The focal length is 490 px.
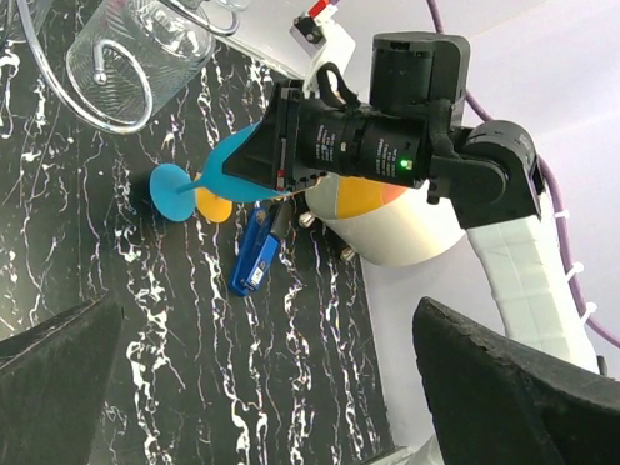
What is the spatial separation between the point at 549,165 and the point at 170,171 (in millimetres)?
623

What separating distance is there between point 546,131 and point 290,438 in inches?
25.69

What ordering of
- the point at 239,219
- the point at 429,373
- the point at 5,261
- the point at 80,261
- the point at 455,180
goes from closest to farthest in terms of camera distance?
1. the point at 429,373
2. the point at 455,180
3. the point at 5,261
4. the point at 80,261
5. the point at 239,219

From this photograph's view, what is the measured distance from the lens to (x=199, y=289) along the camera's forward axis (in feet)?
2.068

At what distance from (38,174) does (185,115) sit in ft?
0.828

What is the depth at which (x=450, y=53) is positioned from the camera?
36.2 centimetres

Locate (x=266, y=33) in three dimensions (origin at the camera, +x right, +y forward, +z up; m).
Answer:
(-0.077, 0.866, 0.353)

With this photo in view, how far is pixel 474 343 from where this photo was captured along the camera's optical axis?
0.347 ft

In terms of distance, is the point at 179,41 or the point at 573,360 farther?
the point at 573,360

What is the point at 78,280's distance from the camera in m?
0.499

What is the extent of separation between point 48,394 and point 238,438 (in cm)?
56.9

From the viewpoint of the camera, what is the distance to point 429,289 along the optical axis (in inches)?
37.08

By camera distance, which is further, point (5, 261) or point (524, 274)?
point (5, 261)

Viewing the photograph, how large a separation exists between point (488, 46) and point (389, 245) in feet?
1.479

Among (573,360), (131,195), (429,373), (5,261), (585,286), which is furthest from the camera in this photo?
(585,286)

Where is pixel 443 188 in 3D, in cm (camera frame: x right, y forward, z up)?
(10.0, 38.1, 3.4)

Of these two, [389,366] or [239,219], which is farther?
[389,366]

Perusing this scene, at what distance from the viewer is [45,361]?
9.6 centimetres

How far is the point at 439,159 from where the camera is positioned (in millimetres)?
371

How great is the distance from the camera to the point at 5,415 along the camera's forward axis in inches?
3.18

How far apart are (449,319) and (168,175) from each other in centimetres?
54.8

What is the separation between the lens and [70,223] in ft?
1.672

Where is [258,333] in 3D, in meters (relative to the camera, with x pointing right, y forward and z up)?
(-0.075, 0.697, -0.144)
